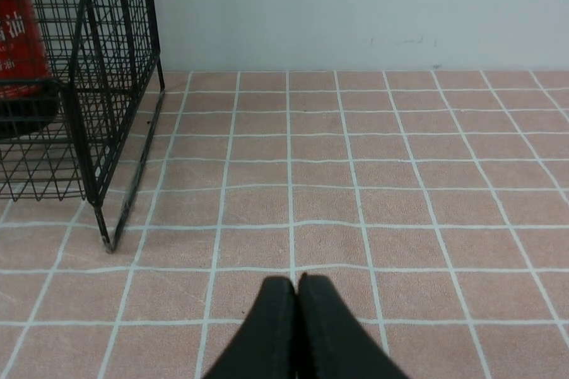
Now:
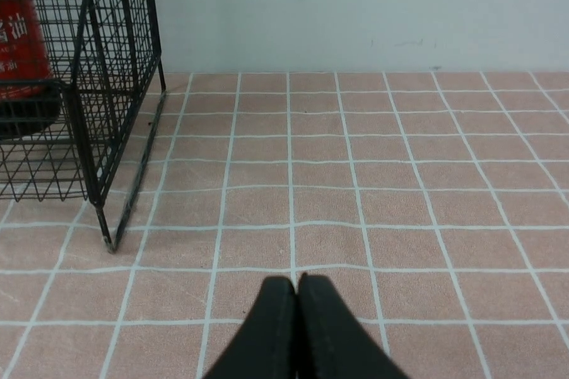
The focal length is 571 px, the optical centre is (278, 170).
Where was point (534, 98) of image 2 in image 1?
[534, 97]
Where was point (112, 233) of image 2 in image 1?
[111, 232]
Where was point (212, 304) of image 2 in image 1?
[211, 304]
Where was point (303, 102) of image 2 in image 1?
[302, 101]
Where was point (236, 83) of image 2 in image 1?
[236, 82]
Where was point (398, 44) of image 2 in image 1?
[398, 42]
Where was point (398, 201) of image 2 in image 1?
[398, 200]
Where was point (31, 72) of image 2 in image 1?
[29, 71]
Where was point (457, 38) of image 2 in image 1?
[457, 36]
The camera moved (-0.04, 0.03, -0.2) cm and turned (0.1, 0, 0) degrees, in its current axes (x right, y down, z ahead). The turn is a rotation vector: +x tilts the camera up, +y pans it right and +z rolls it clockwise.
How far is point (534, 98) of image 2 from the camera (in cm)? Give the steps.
Same point in image 1: (534, 97)
Lens distortion: small
Corrected for the turn = (534, 97) rotated by (-0.1, 0, 0) degrees = (534, 98)
Shift in x = 534 - 534 = 0 px, too small to triangulate
Depth by eye ≈ 54.6 cm
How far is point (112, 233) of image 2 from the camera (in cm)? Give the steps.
Same point in image 1: (111, 232)
Lens distortion: small
Corrected for the turn = (111, 232) rotated by (-0.1, 0, 0) degrees = (111, 233)
Shift in x = 111 - 112 = -1 px, too small to triangulate
Depth by eye ≈ 39.6 cm
